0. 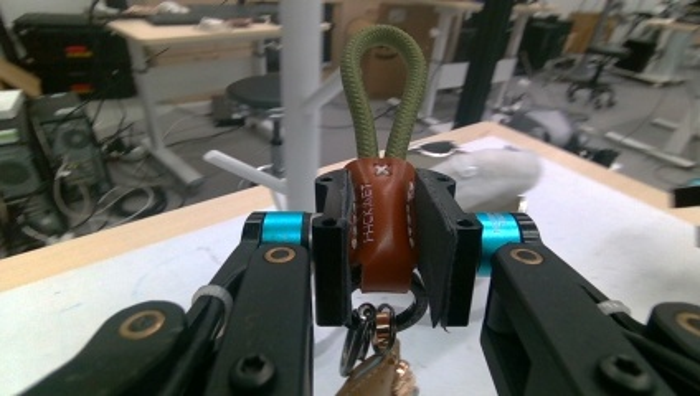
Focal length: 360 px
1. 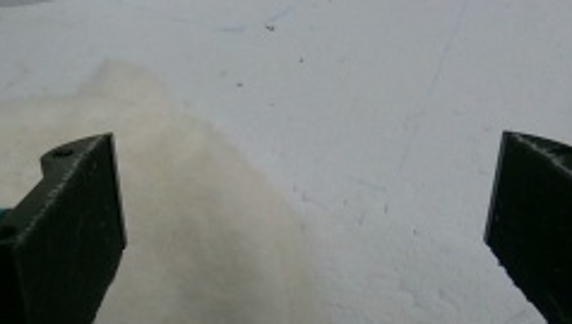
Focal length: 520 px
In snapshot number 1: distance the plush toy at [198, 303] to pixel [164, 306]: 10 mm
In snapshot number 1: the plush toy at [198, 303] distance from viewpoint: 155 mm
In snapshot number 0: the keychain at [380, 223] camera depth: 101 mm
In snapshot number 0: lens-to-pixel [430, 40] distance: 2394 mm
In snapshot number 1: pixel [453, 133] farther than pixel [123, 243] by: 93 mm
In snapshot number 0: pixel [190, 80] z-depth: 1621 mm
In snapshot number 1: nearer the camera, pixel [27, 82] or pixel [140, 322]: Pixel [140, 322]
